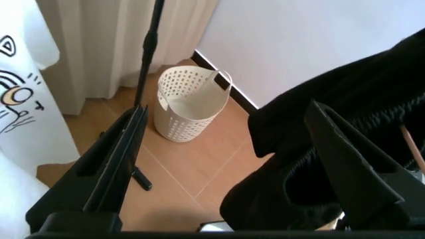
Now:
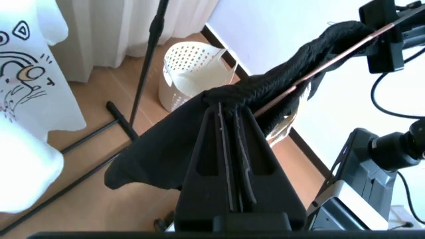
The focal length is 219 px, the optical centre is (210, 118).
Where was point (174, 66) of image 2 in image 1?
[169, 92]
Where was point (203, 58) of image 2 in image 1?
[197, 81]
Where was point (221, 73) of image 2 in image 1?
[216, 95]
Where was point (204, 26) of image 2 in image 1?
[194, 52]
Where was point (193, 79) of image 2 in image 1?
[188, 104]
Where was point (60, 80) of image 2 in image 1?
[50, 104]
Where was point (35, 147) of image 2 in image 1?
[21, 179]
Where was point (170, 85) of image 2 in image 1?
[166, 109]
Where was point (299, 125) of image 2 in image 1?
hidden
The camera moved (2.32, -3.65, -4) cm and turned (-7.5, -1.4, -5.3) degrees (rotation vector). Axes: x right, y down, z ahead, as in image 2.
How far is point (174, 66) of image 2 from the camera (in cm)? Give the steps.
Same point in image 1: (169, 92)
Lens distortion: small
Corrected for the turn = (169, 92) rotated by (7.5, 1.4, 5.3) degrees = (178, 59)
Parallax in y = 59 - 66 = -7 px, too small to triangulate
Depth by eye: about 140.5 cm
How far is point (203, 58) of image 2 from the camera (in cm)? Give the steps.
Same point in image 1: (197, 81)
Lens distortion: small
Corrected for the turn = (197, 81) rotated by (7.5, 1.4, 5.3) degrees = (207, 50)
Parallax in y = 50 - 58 = -8 px, too small to triangulate
Depth by eye: about 137.4 cm
